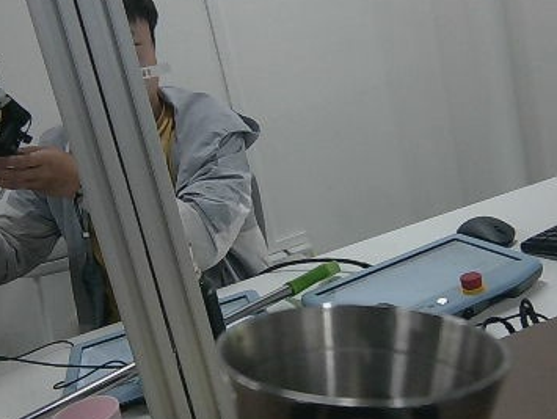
Which lies at a shorter distance from the camera: pixel (154, 311) or pixel (273, 273)?
Pixel (154, 311).

Give me the range from the camera to pixel (421, 51).
2.74 meters.

Give the depth of pixel (306, 196) relative to the camera.
2.70 meters.

what is distance between pixel (273, 273) and pixel (154, 311)
0.79 meters.

the depth at pixel (551, 3)?
2.26 meters.

In the actual world, pixel (306, 196) is how far from pixel (551, 3)?
1.05 meters.

From where this photo was taken, how far away is pixel (189, 179)?
1.35 meters.

